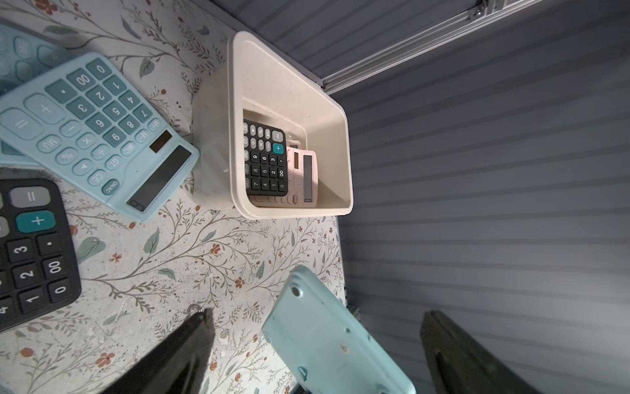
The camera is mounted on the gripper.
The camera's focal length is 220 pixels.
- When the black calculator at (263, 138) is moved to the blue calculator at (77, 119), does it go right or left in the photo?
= left
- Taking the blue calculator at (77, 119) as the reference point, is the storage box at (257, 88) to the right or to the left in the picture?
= right
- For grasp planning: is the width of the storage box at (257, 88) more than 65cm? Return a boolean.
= False
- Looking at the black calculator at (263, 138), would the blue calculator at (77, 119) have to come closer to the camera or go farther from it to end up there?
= farther
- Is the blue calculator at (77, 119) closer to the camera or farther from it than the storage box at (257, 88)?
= closer
